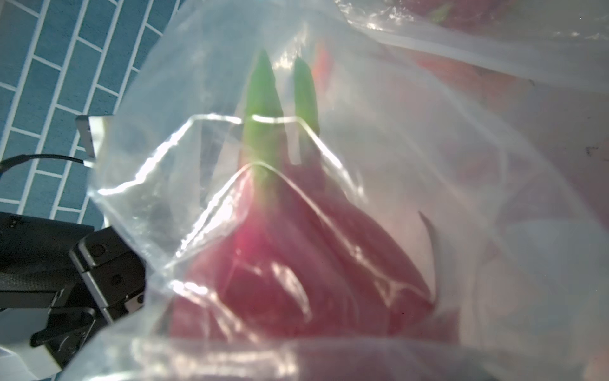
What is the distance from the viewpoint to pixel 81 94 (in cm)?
43.8

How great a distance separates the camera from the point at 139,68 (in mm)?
486

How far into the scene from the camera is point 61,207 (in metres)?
0.463

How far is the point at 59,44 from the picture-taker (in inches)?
15.83

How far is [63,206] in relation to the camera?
46.6 centimetres

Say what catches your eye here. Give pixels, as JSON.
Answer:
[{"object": "magenta dragon fruit", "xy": [297, 264]}]

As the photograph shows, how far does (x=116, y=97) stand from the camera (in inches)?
18.74

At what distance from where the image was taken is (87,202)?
19.35 inches

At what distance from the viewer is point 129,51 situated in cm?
46.8
